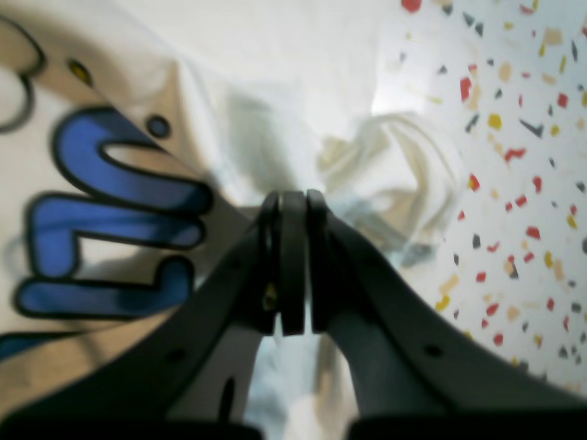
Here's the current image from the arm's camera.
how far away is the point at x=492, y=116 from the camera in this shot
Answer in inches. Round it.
About 9 in.
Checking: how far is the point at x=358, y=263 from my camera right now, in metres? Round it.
About 0.08 m.
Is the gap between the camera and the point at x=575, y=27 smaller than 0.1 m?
Nope.
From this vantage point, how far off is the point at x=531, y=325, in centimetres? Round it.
About 24 cm.
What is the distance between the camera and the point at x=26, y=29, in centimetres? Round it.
About 14 cm.
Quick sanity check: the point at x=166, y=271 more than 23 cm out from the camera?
Nope.
